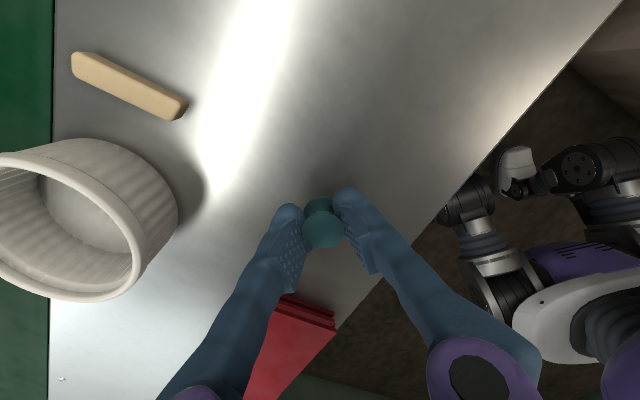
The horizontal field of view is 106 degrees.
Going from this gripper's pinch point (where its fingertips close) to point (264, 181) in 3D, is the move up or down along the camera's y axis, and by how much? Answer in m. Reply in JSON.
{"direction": "up", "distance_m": 0.022}

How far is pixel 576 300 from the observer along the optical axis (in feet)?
1.533

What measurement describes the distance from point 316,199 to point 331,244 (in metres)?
0.026

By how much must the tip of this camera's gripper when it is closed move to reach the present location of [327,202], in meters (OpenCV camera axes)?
(0.003, -0.009, 0.000)

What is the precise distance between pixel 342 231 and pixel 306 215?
0.082 ft

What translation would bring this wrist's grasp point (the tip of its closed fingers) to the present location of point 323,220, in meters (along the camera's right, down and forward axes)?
(0.000, 0.000, -0.014)

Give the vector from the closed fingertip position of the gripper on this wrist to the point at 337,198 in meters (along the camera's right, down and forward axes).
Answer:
(0.007, -0.011, -0.016)

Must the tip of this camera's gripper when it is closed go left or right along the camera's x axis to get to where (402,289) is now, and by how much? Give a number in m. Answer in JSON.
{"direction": "right", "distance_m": 0.024}

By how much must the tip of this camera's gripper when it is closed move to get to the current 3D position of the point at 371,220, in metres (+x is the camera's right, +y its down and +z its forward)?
(0.021, -0.001, -0.032)

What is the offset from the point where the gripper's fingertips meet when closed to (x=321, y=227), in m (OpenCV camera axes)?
(-0.001, 0.004, -0.012)

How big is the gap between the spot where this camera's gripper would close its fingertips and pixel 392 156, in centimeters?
6.0

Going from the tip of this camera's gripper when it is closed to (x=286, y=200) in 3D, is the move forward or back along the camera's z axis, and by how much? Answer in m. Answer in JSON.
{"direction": "forward", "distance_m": 0.031}

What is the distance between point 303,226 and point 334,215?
0.055 feet

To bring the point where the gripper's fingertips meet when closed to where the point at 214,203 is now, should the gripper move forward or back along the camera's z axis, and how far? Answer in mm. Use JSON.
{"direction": "forward", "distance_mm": 31}

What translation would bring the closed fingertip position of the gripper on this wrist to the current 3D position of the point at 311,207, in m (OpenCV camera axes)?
(-0.006, -0.006, 0.001)

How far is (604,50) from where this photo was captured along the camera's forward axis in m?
0.653

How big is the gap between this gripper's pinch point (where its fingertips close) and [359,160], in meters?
0.046

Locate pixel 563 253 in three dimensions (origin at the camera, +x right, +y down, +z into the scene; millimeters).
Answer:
(555, 122, 553)

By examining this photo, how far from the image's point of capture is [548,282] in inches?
21.36

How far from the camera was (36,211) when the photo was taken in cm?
15.3
